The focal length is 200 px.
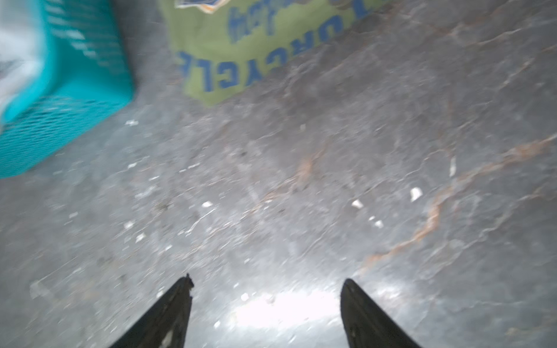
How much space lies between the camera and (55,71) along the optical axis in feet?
0.510

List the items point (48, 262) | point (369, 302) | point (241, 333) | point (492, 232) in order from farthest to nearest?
point (48, 262)
point (241, 333)
point (492, 232)
point (369, 302)

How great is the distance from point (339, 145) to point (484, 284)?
154 millimetres

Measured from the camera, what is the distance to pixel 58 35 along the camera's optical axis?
15.7 cm

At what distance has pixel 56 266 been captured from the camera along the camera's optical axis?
287 mm

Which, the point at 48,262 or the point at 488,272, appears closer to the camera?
the point at 488,272

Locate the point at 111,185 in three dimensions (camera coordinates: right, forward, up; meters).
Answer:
(-0.229, 0.258, -0.015)

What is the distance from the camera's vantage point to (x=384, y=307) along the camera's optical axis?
0.184 meters

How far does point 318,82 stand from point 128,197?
26.9cm

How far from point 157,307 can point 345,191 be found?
163 millimetres

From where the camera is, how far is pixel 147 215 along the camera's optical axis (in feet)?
0.800

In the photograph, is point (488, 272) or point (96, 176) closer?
point (488, 272)

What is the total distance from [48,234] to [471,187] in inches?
21.10

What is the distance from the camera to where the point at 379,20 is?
181 mm

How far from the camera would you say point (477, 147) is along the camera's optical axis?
0.166 metres

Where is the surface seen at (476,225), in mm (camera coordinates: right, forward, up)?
(159, 167, -39)

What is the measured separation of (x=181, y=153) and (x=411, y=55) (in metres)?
0.248

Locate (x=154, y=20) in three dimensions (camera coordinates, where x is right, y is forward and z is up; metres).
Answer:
(-0.154, 0.238, 0.178)

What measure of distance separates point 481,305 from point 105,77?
0.401 metres

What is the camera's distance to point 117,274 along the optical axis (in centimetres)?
25.8

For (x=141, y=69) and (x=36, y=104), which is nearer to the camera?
(x=36, y=104)

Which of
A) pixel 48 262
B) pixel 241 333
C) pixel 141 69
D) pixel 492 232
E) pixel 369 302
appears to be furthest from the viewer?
pixel 48 262

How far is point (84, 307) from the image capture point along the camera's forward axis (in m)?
0.274
